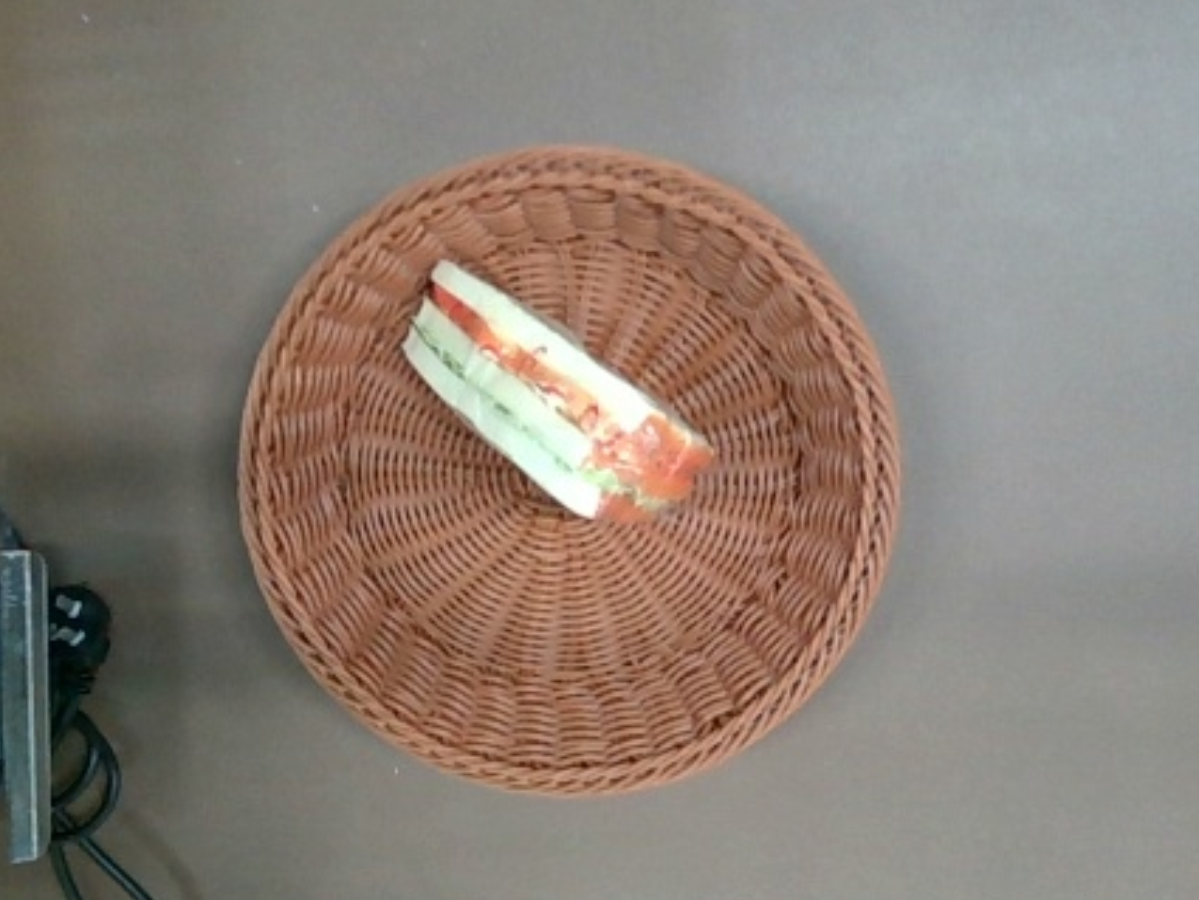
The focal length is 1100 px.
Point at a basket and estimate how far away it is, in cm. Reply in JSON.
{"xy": [534, 647], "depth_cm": 54.2}
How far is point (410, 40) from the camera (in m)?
0.500
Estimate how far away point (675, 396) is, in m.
0.508
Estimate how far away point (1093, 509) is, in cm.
52.7
